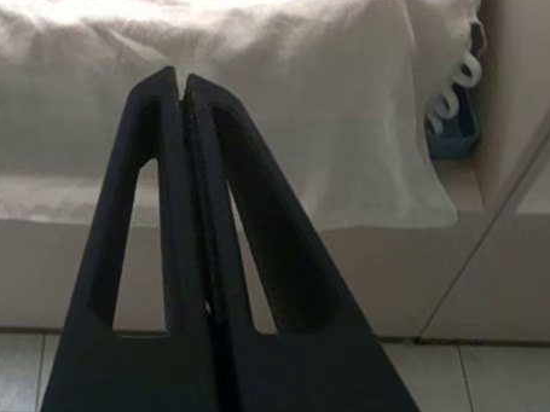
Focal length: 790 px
Need depth of point (352, 21) from the camera. Use centimetres.
Answer: 85.0 centimeters
closer to camera: point (359, 174) or point (490, 331)?
Answer: point (359, 174)
what's the real distance point (352, 21) to point (490, 215)
Use centimetres.
Answer: 30.1 centimeters
Could you tell me how far apart point (181, 16) and point (490, 331) really are? Use centimetres.
Answer: 71.4 centimeters
Taking point (181, 16) as the closer one, how much farther is point (490, 215)? Use centimetres.
Answer: 14.1 centimeters
What's the camera depth reading for point (65, 5)? Use centimetres.
Answer: 84.1 centimeters
Work out how far point (394, 184) is from the camera's viewpoint. Use centimetres.
Answer: 94.6 centimeters
